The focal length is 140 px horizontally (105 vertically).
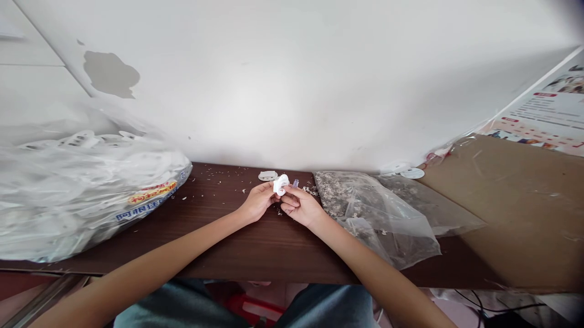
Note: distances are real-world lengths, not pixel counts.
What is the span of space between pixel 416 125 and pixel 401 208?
340mm

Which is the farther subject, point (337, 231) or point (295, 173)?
point (295, 173)

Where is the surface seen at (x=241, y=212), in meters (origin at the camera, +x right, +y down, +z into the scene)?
(-0.101, 0.139, 0.323)

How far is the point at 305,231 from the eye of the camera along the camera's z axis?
37.6 cm

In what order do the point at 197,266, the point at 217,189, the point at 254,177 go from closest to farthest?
the point at 197,266 < the point at 217,189 < the point at 254,177

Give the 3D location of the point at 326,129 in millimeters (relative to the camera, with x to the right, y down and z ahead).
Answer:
(121, -142, 443)

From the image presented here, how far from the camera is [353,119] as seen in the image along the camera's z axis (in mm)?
428

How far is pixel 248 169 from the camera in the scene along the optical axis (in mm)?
569

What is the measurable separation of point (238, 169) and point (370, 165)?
0.528 m

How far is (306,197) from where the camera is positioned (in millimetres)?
354

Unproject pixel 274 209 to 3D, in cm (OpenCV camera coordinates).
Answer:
(-3.4, 16.6, 41.1)

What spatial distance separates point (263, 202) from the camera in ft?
1.142

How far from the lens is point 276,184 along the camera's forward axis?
1.103 feet

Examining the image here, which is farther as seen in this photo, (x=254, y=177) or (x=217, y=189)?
(x=254, y=177)

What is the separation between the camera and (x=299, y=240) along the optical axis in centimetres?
34.5

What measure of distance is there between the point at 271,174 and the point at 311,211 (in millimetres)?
247

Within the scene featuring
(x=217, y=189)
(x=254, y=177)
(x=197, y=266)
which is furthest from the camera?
(x=254, y=177)

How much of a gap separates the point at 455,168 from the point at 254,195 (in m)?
0.659

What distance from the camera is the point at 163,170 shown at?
1.077 feet

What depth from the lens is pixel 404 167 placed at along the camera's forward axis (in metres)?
0.564

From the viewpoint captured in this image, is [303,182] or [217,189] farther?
[303,182]

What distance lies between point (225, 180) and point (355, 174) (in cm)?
45.8

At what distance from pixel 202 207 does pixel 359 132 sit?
1.813 feet
